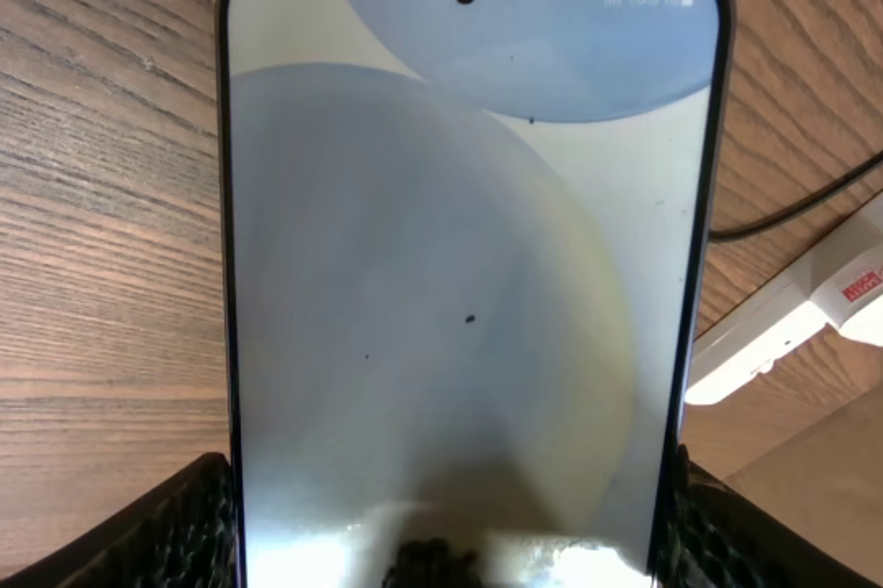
The phone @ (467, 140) is at a depth of 8 centimeters.
In image space, the end effector points at the phone after moving up.
